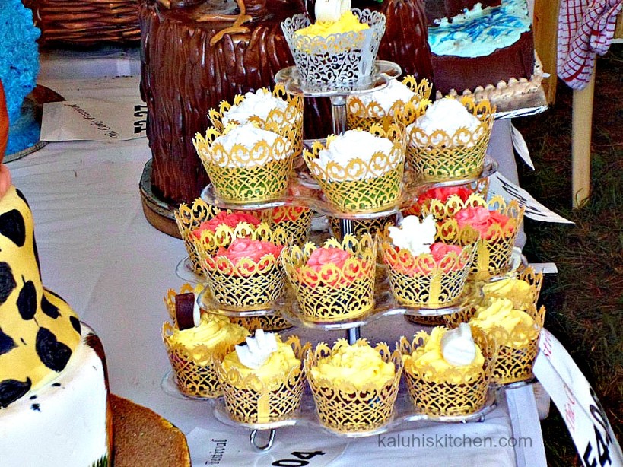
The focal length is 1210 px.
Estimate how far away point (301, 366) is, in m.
1.021
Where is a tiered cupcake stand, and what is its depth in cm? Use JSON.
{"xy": [345, 225], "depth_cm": 105.8}
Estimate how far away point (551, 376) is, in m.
0.986
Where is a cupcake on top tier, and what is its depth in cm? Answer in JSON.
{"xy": [247, 160], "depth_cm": 101.7}
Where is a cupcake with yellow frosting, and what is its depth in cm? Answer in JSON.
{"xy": [354, 385], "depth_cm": 97.6}
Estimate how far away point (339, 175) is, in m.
0.989
